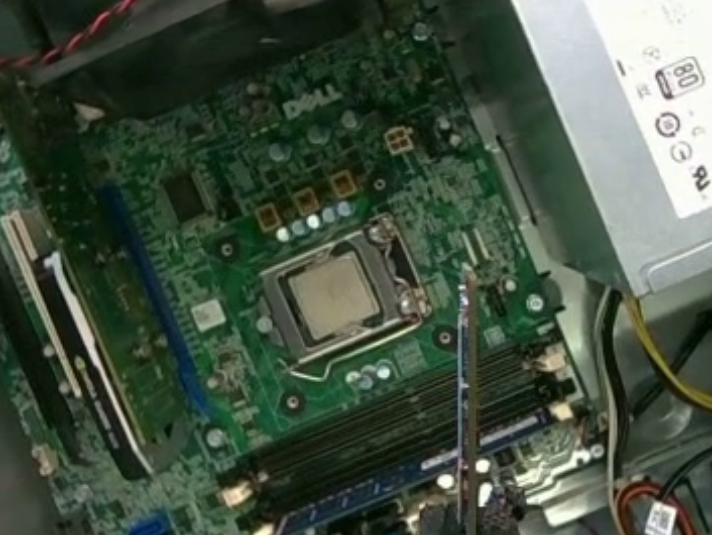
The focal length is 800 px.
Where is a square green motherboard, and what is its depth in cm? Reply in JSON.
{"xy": [210, 287], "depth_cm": 36.1}
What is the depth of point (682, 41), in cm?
21.6
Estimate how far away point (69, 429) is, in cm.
35.8
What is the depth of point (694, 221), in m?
0.22
